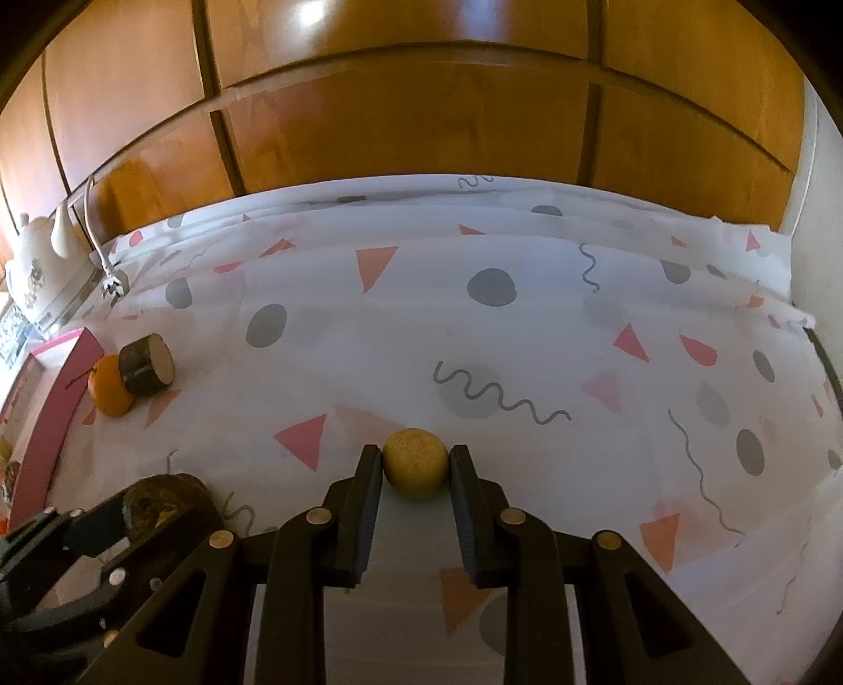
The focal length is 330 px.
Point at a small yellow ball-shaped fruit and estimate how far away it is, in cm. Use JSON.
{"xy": [414, 452], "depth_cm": 11.3}
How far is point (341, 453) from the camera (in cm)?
13.4
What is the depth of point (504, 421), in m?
0.139
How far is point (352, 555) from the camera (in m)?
0.067
